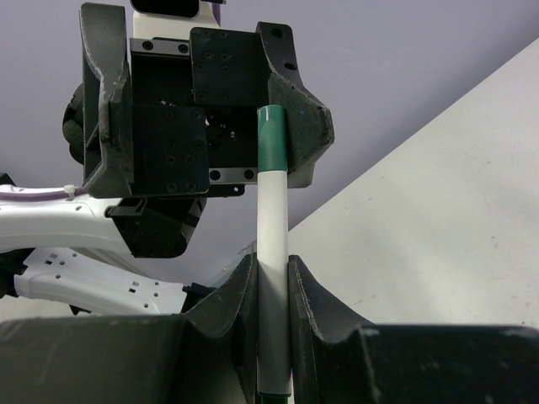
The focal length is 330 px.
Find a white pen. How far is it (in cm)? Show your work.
Location: (272, 219)
Opposite edges: (257, 254), (287, 254)
Size in pixels = 287 - 257 = 30 px
Actual size ~ 1.2 cm
Distance = focal length * actual size / size in pixels = 330 * 1.2 / 30 = 13.2 cm
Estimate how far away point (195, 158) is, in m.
0.177
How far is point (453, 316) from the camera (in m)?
0.340
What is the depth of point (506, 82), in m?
0.514
